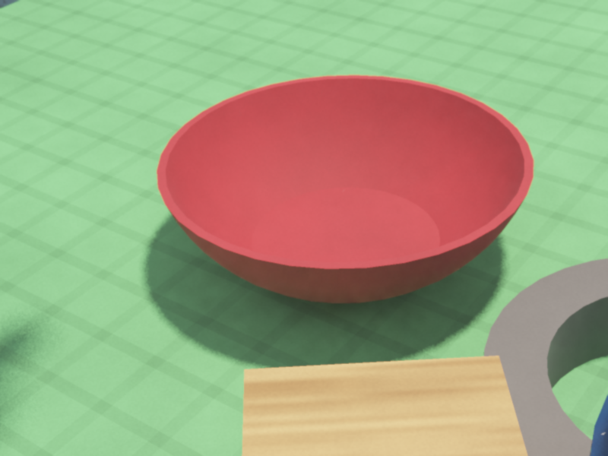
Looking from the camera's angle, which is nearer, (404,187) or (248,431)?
(248,431)

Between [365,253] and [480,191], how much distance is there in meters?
0.047

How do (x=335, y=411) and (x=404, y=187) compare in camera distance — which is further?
(x=404, y=187)

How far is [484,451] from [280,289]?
112mm

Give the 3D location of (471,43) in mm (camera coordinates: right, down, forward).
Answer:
(83, -92, 497)

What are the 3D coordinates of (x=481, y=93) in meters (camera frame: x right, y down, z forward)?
(0.080, -0.061, 0.452)

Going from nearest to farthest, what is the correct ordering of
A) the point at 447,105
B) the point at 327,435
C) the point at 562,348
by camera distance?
the point at 327,435, the point at 562,348, the point at 447,105

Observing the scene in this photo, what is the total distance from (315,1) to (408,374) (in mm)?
362

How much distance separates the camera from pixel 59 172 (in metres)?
0.411

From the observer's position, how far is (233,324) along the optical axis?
0.325 m

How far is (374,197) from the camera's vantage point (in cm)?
37.7

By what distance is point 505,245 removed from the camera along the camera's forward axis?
1.163ft

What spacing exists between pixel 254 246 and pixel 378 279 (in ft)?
0.243

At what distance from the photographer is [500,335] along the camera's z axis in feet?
0.914

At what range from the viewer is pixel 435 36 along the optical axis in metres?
0.507

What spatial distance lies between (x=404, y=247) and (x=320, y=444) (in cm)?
14.7

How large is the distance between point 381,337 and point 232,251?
0.058 m

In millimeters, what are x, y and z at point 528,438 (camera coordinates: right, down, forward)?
(55, 52, 247)

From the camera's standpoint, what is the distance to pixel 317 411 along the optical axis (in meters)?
0.219

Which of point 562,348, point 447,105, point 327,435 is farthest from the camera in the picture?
point 447,105

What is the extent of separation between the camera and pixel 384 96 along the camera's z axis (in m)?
0.385

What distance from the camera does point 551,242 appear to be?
355mm
